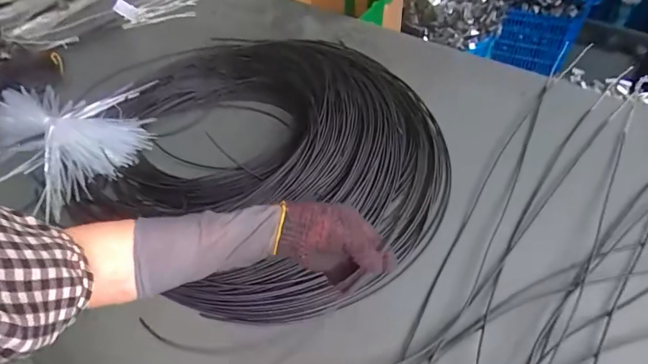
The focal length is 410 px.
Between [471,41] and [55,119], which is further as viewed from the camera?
[471,41]

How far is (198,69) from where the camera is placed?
93.9 cm

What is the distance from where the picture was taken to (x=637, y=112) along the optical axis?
0.784 meters

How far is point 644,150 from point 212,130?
78.4cm

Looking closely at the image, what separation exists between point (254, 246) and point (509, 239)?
0.403 m

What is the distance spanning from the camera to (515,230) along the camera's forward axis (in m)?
0.637

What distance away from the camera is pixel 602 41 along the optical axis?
82.31 inches

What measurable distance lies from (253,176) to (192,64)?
1.380 ft

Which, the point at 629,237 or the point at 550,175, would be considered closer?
the point at 629,237

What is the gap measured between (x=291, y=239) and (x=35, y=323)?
23.7 centimetres

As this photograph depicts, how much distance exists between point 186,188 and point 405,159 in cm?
38.6

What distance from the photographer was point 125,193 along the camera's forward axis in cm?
73.8

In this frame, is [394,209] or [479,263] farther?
[394,209]

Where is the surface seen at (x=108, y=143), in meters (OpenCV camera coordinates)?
(-0.412, -0.074, 0.785)

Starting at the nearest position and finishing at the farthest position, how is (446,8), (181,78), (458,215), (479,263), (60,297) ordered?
(60,297)
(479,263)
(458,215)
(181,78)
(446,8)

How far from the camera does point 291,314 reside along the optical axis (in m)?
0.569

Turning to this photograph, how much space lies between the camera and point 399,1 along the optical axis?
1.350m

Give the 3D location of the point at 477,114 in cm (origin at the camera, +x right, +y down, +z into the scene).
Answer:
(35.7, -15.8, 95.5)

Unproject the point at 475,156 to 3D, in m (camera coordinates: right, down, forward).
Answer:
(0.368, -0.062, 0.996)

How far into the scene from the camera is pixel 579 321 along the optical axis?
532 millimetres

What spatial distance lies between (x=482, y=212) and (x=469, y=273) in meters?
0.114

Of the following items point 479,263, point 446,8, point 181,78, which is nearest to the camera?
point 479,263

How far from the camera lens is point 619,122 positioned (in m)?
0.768
